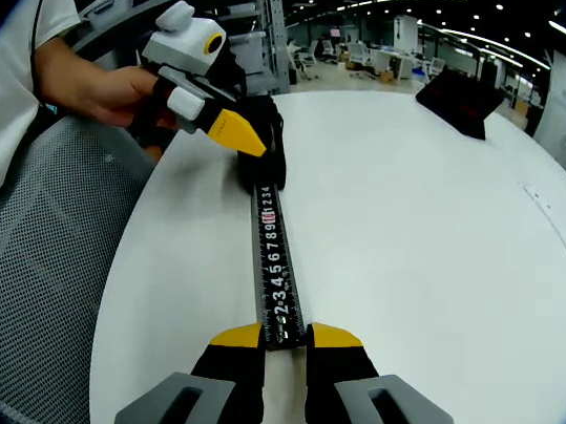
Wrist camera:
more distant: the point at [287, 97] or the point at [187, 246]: point at [287, 97]
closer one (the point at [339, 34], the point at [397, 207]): point at [397, 207]
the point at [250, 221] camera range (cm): 20.1
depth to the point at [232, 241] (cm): 18.3
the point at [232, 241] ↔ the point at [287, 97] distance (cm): 44.3
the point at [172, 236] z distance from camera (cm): 19.5
